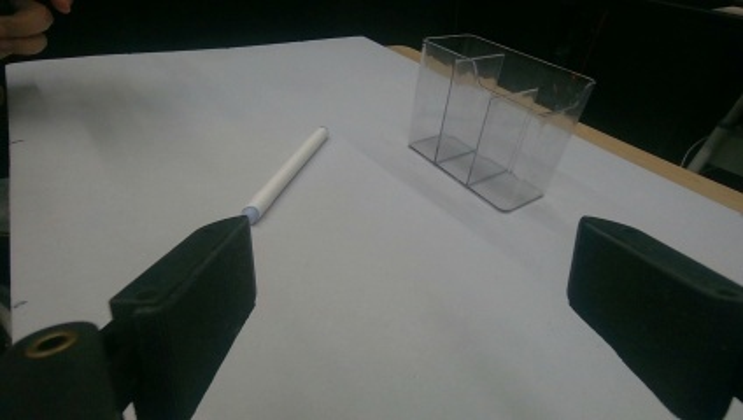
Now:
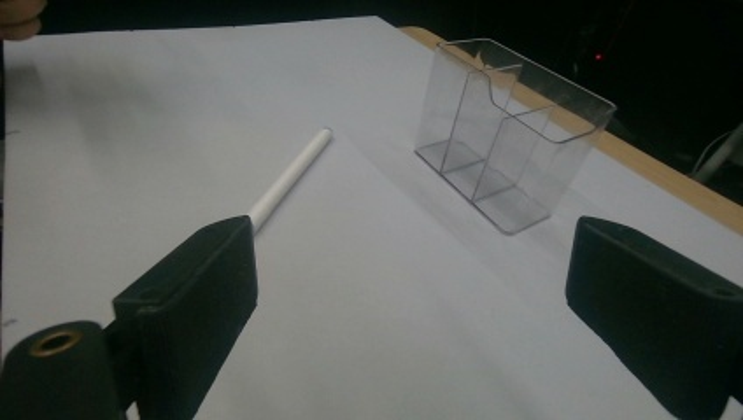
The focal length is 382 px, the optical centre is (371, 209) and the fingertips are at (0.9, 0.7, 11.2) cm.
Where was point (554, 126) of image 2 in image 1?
[539, 106]
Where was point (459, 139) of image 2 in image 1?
[450, 133]
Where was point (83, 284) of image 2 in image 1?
[89, 277]
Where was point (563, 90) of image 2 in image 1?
[544, 73]
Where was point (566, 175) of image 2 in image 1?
[552, 156]
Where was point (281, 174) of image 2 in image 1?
[278, 170]
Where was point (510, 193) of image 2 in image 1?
[503, 177]
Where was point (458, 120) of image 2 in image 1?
[446, 118]
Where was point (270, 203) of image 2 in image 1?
[269, 196]
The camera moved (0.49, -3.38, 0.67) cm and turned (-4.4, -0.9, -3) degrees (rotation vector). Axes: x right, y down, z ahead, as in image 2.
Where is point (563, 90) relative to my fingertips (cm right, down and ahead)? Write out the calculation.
In image 1: (544, 73)
Lens distortion: small
With the camera's turn undone = (544, 73) rotated by (4.4, 0.9, 3) degrees = (565, 48)
Shift in y = 48 − 90 = -42 px
Pixels from centre = 48 − 209 = -161 px
Depth = (focal length × move down − pixels from centre × move ahead) / shift = (382 × (-3.38) − (-161) × 0.67) / (-42) = (-1291.16 − (-107.87)) / (-42) = -1183.29 / (-42) = 28.2 cm
Right of the camera ≈ 14.4 cm
Down from the camera ≈ -8.9 cm
Offset = (right, down, depth) − fingertips = (14.4, -8.9, 28.2) − (0.9, 0.7, 11.2) = (13.5, -9.6, 17.0) cm
Between the fingers? no
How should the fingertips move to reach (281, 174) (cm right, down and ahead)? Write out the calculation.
In image 1: (278, 170)
Lens distortion: small
With the camera's turn undone = (278, 170) rotated by (4.4, 0.9, 3) degrees = (286, 136)
Shift in y = 136 − 174 = -38 px
Pixels from centre = 136 − 209 = -73 px
Depth = (focal length × move down − pixels from centre × move ahead) / shift = (382 × (-3.38) − (-73) × 0.67) / (-38) = (-1291.16 − (-48.91)) / (-38) = -1242.25 / (-38) = 32.7 cm
Right of the camera = (x − centre x) × depth / focal length = (281 − 371) × 32.7 / 382 = -7.7 cm
Down from the camera = (y − centre y) × depth / focal length = (174 − 209) × 32.7 / 382 = -3.0 cm
Offset = (right, down, depth) − fingertips = (-7.7, -3.0, 32.7) − (0.9, 0.7, 11.2) = (-8.6, -3.7, 21.5) cm
Between the fingers? no
